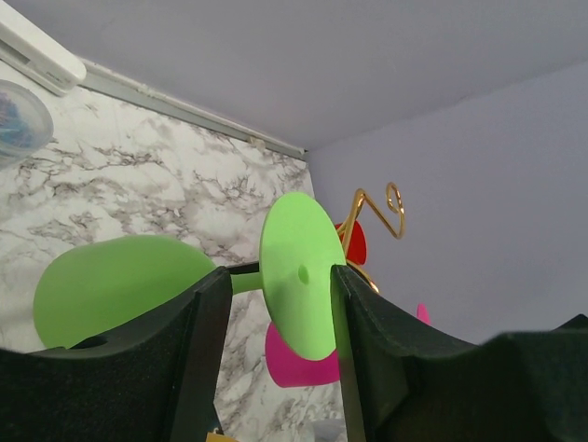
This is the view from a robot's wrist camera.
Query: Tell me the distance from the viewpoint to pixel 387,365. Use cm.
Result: ~6.1cm.
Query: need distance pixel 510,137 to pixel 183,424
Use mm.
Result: ~910mm.
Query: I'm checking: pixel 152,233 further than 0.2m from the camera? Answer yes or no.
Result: Yes.
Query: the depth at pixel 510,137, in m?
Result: ~0.803m.
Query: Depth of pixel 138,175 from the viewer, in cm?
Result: ~46.2cm.
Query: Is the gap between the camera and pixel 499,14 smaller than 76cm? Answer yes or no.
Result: Yes.
